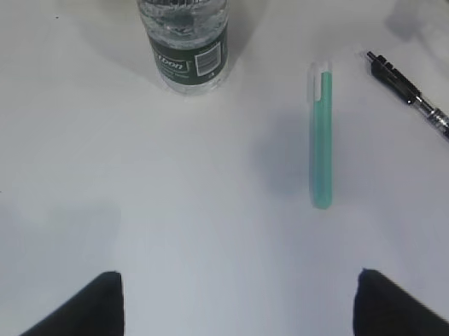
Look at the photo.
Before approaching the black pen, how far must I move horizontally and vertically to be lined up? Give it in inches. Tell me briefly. It needs 5.0in to the right and 1.5in up.
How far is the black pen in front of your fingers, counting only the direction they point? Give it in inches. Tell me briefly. 10.9in along the approach axis.
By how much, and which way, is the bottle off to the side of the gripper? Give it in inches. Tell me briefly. About 1.3in to the left.
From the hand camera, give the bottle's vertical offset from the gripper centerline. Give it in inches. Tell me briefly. Approximately 2.8in up.
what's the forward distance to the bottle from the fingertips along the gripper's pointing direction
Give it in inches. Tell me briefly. Around 7.3in to go.
